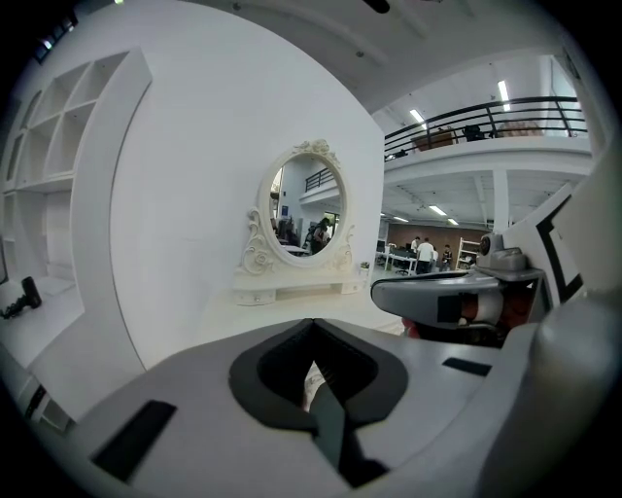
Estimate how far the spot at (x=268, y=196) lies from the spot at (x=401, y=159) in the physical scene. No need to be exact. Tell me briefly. Looks like 3.1 m.
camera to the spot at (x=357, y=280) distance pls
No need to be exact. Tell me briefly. Estimated at 0.8 m.
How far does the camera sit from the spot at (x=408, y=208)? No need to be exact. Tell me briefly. Maybe 4.4 m.
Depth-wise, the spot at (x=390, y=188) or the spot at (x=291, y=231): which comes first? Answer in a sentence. The spot at (x=291, y=231) sits closer.
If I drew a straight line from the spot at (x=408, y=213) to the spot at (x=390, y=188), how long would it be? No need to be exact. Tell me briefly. Looks like 1.8 m.
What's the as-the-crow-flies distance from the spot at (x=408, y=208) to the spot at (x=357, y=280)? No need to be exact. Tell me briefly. Roughly 5.0 m in a straight line.
